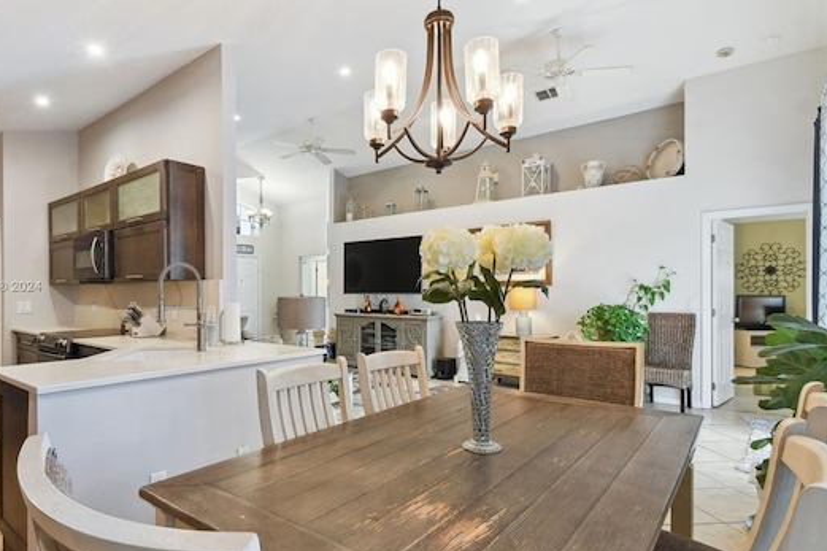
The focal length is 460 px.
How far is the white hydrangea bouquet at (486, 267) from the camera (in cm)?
130.7
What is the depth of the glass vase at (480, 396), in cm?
135.5
